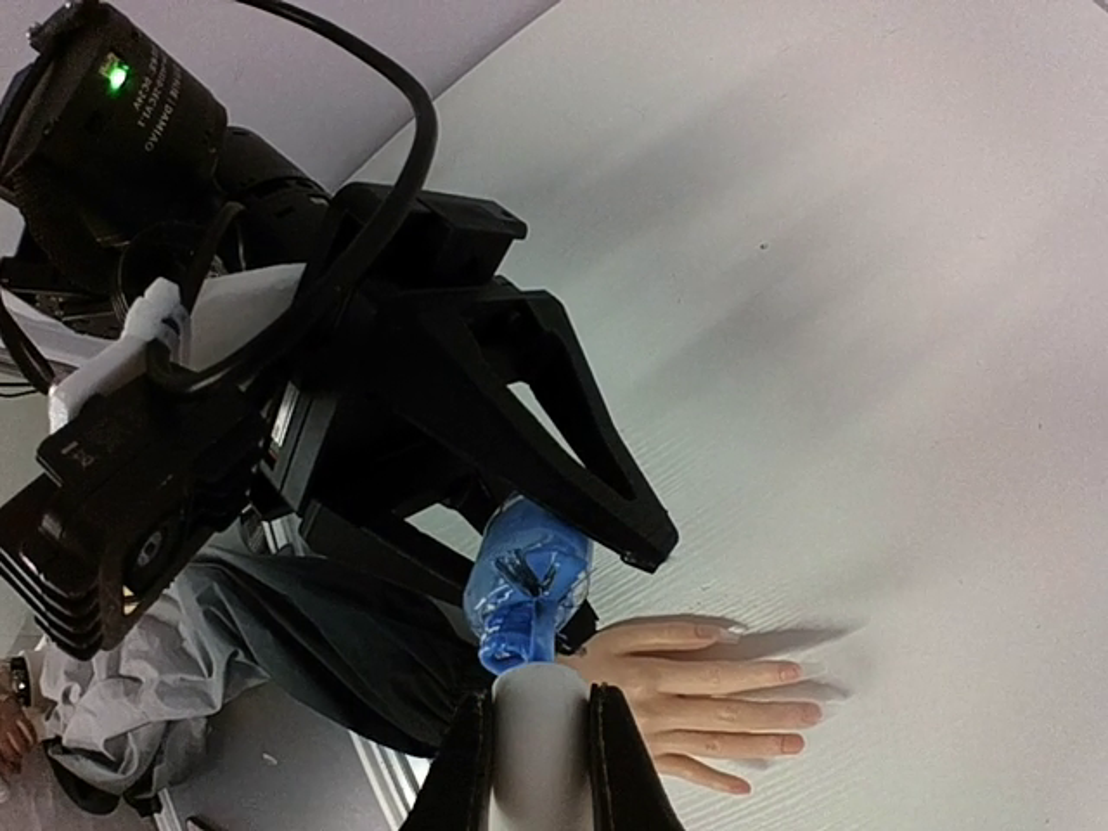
which one closer to camera, the bottle near [528, 580] or the dark fabric sleeve?
the bottle
is the bottle near [528, 580] thinner than 1 cm across
no
